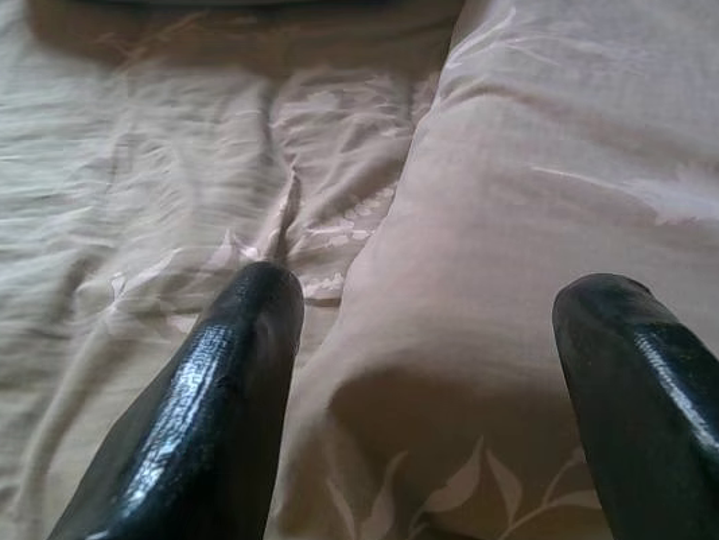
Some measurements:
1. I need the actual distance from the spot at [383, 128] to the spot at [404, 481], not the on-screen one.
Around 344 millimetres, point to point.
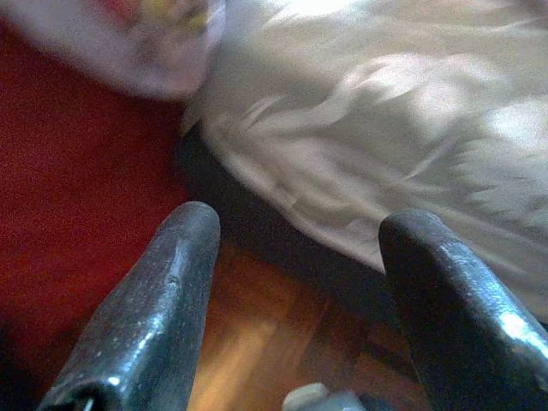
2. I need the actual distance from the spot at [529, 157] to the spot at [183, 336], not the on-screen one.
Around 233 millimetres, point to point.
